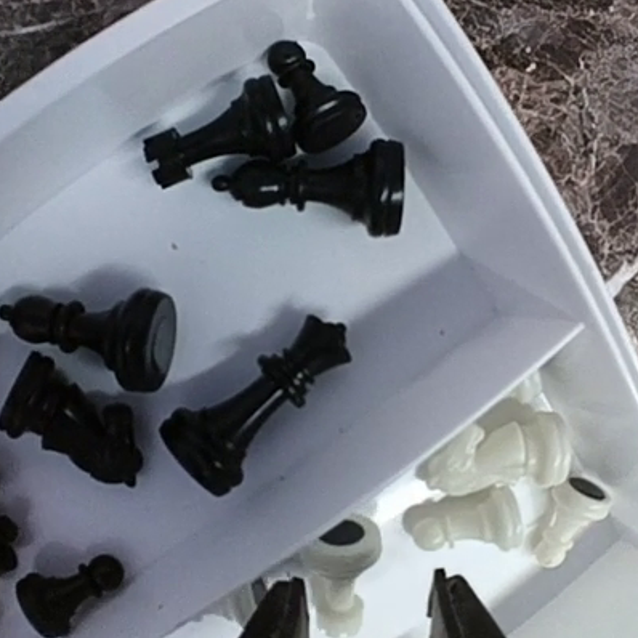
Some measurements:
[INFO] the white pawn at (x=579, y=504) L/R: Right
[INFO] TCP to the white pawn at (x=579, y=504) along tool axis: 2.9 cm
